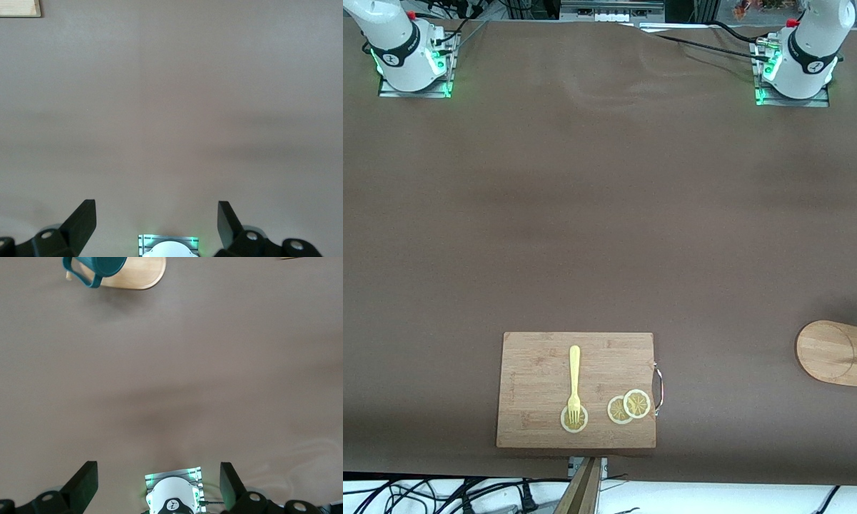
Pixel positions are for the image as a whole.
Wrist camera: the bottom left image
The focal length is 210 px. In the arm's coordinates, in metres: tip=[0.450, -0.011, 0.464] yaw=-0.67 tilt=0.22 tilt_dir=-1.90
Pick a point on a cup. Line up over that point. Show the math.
Cup: pixel (99, 265)
Going straight down, the gripper lands at: (157, 362)
Gap right in the image: about -0.082 m
Gap up in the image: about 0.197 m
Image right, in the arm's axes = (cos(yaw), sin(yaw)) = (cos(-0.67), sin(-0.67)) = (0.784, -0.621)
Image up, in the arm's axes = (-sin(yaw), cos(yaw)) = (0.621, 0.784)
Move = gap right * image right + gap up * image up = -0.082 * (0.784, -0.621) + 0.197 * (0.621, 0.784) = (0.058, 0.205) m
Target = tip + move = (0.450, -0.011) + (0.058, 0.205) = (0.508, 0.194) m
Length of the move = sqrt(0.058^2 + 0.205^2) = 0.213 m
Lined up to begin with (within 0.02 m)? 0.213 >= 0.02, so no
